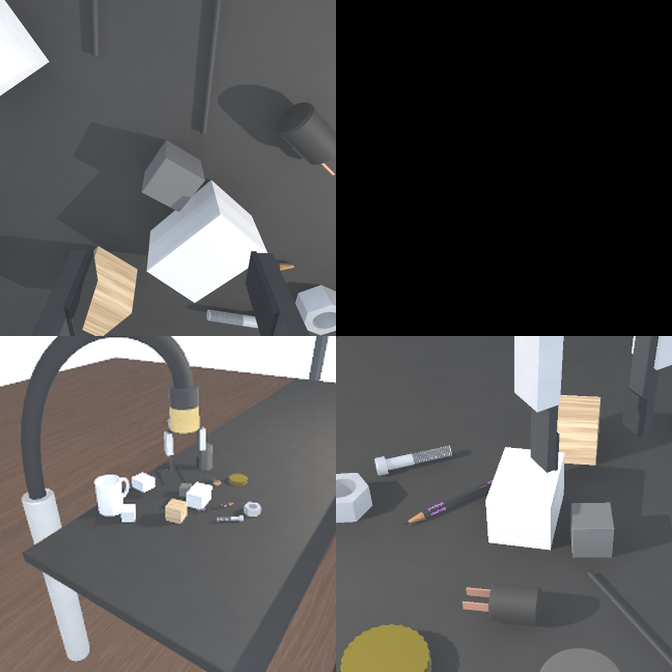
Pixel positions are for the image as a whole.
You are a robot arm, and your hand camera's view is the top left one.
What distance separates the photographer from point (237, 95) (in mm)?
173

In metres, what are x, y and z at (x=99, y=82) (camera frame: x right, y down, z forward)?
(-0.043, -0.054, 0.169)

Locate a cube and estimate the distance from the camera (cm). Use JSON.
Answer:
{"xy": [173, 176], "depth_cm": 16.7}

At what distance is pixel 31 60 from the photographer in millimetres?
146

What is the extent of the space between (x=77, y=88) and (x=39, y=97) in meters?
0.03

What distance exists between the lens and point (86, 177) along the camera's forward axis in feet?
0.66

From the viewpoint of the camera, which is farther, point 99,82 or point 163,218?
point 163,218

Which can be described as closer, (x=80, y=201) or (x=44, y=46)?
(x=44, y=46)

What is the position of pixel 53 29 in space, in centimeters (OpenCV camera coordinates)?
(-6.6, -8.0, 15.6)

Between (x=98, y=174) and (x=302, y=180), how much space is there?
15.1 centimetres

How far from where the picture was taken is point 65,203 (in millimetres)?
212

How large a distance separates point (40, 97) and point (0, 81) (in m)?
0.04

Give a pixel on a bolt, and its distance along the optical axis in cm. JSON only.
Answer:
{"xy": [232, 318], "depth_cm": 26.0}

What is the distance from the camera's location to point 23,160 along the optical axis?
0.20 meters

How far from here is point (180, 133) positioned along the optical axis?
0.606 feet

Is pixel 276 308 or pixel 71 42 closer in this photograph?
pixel 276 308

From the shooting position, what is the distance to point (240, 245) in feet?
0.58

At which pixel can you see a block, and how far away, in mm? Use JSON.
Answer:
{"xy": [203, 243], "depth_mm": 175}

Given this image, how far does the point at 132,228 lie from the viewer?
0.732ft

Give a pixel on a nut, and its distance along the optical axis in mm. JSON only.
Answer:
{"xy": [315, 306], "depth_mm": 241}

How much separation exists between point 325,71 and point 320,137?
0.04 metres
